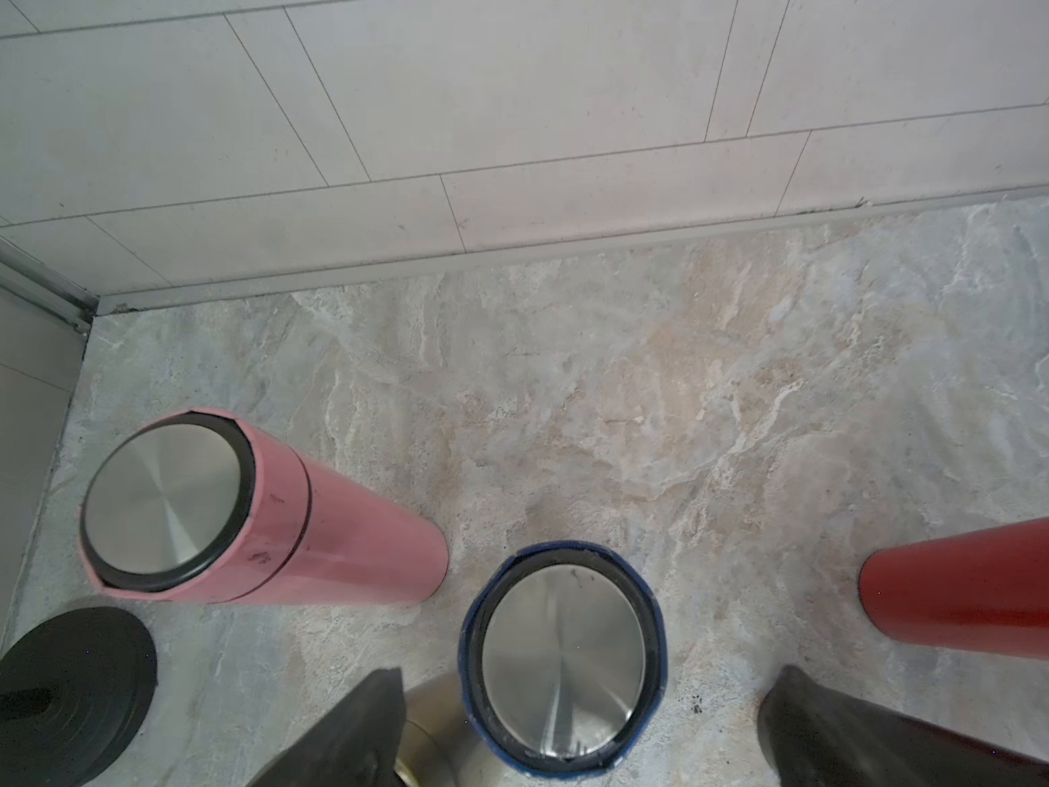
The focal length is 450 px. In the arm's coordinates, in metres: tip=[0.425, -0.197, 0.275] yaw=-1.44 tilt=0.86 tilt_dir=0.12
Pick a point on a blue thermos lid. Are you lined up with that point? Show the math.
Blue thermos lid: at (563, 653)
Spot straight below the gripper: (585, 664)
Error right in the picture ≈ -0.007 m
Error up in the picture ≈ 0.003 m
Picture right, in the arm's axes = (cos(yaw), sin(yaw)) = (cos(-1.44), sin(-1.44)) = (0.130, -0.991)
Picture up, in the arm's axes = (-sin(yaw), cos(yaw)) = (0.991, 0.130)
Move = error right · picture right + error up · picture up = -0.007 · (0.130, -0.991) + 0.003 · (0.991, 0.130) = (0.002, 0.007) m
Target = tip + move = (0.425, -0.197) + (0.002, 0.007) = (0.427, -0.190) m
Distance to move = √(0.002² + 0.007²) = 0.007 m
Lined up (within 0.02 m)? 0.007 < 0.02, so yes
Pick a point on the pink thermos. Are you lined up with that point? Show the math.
Pink thermos: at (265, 521)
Spot straight below the gripper: (585, 664)
Error right in the picture ≈ -0.112 m
Error up in the picture ≈ 0.043 m
Picture right, in the arm's axes = (cos(yaw), sin(yaw)) = (cos(-1.44), sin(-1.44)) = (0.130, -0.991)
Picture up, in the arm's axes = (-sin(yaw), cos(yaw)) = (0.991, 0.130)
Move = error right · picture right + error up · picture up = -0.112 · (0.130, -0.991) + 0.043 · (0.991, 0.130) = (0.028, 0.117) m
Target = tip + move = (0.425, -0.197) + (0.028, 0.117) = (0.453, -0.080) m
Distance to move = √(0.028² + 0.117²) = 0.120 m
Lined up (within 0.02 m)? 0.120 ≥ 0.02, so no
